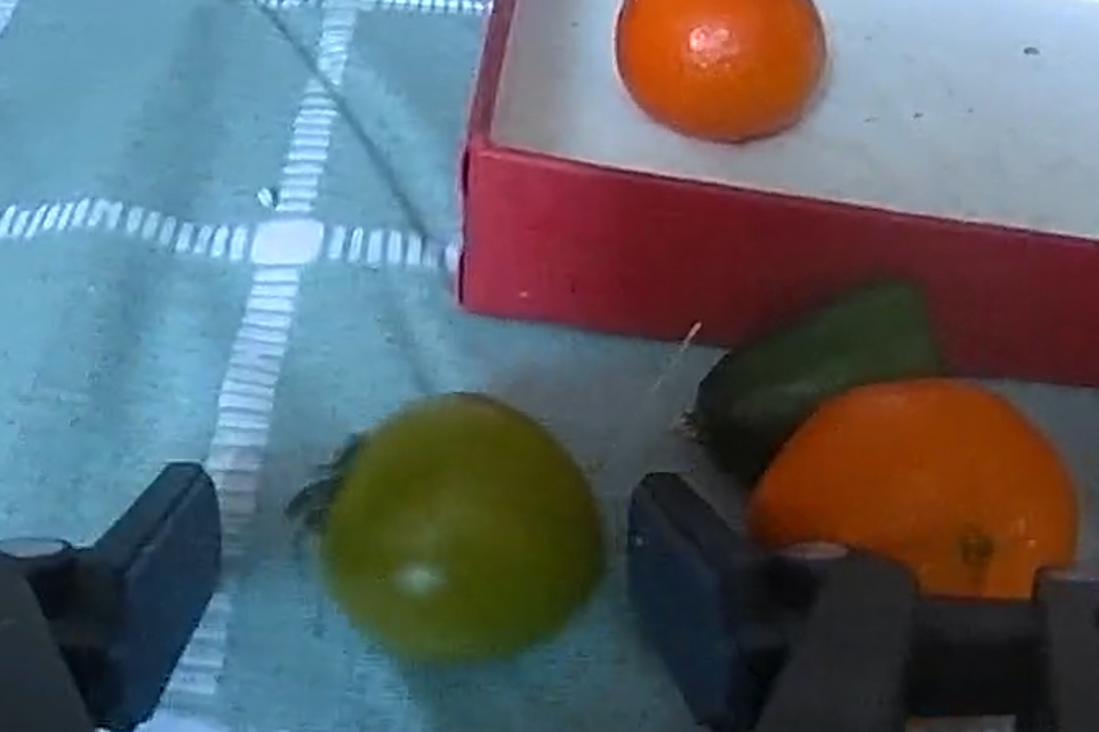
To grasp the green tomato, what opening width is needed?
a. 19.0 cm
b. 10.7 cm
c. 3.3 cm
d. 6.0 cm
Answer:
c
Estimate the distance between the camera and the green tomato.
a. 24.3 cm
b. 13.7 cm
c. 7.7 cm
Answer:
b
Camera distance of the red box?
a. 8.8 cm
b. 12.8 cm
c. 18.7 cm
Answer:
c
